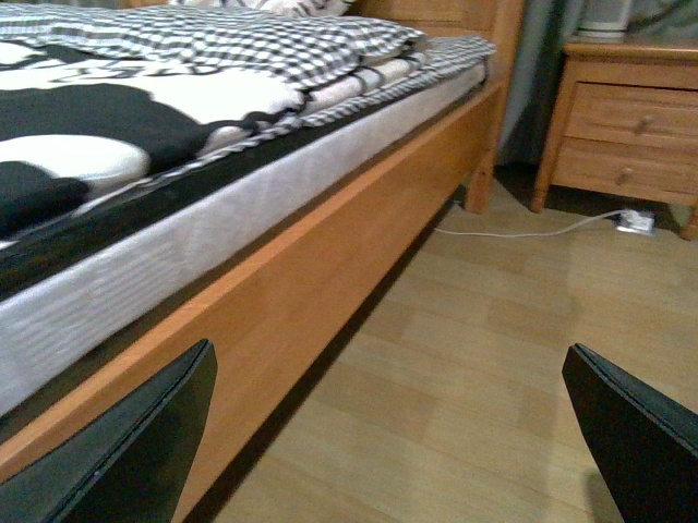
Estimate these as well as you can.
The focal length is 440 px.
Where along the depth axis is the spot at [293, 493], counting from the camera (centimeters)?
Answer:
61.3
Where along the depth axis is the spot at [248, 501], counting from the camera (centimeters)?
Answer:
60.2
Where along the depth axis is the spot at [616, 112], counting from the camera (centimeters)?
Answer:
107.7
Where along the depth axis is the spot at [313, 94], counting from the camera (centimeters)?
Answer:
45.5
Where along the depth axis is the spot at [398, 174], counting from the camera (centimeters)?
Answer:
65.3
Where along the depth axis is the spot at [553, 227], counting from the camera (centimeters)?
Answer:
126.7
